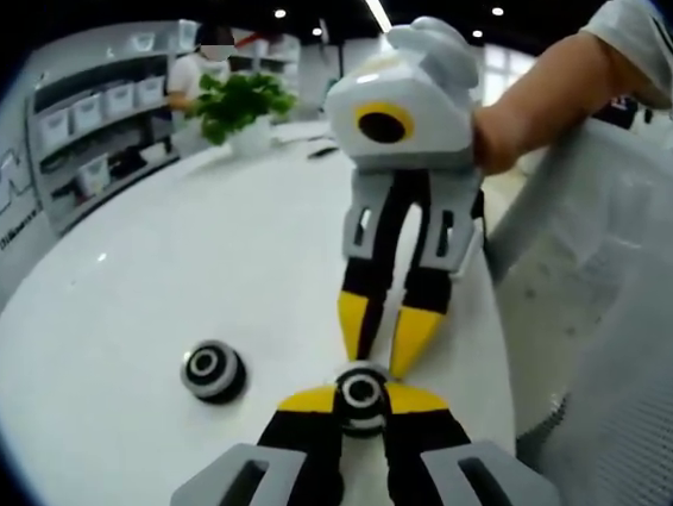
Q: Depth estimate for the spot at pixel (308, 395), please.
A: ~9.2 cm.
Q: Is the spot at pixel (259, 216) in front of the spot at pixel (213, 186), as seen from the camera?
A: Yep.
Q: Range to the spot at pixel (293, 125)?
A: ~145.5 cm.
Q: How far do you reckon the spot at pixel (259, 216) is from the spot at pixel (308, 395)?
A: ~29.5 cm.
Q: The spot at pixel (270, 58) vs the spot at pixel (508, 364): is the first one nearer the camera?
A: Nope.
